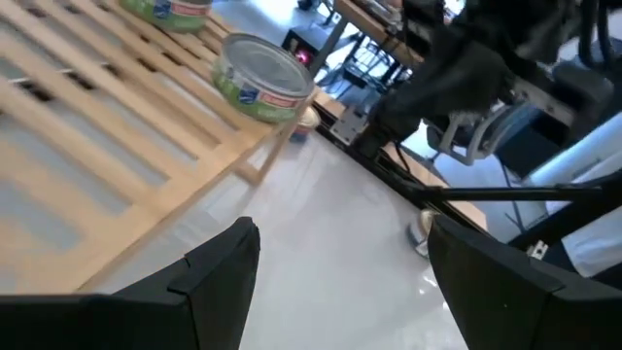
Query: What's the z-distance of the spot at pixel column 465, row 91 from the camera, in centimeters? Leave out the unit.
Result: 24.1
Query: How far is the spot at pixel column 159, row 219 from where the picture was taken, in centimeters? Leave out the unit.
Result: 16.1
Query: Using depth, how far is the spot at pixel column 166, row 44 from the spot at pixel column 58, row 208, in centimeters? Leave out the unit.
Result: 18.4
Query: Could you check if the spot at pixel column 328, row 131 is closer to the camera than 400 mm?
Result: no
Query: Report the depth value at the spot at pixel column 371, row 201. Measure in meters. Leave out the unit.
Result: 0.573
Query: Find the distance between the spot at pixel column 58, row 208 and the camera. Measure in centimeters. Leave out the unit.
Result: 14.0
